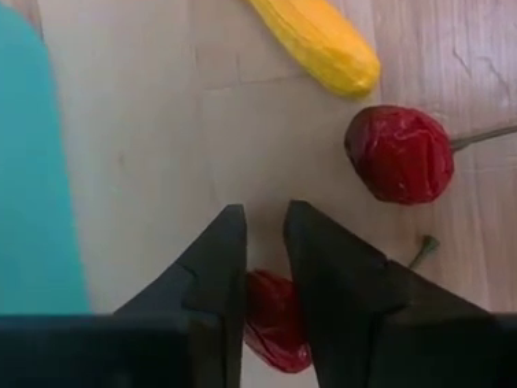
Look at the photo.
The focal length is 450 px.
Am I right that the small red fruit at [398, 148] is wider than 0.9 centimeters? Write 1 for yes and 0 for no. 1
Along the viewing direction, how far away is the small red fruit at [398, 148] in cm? 9 centimeters
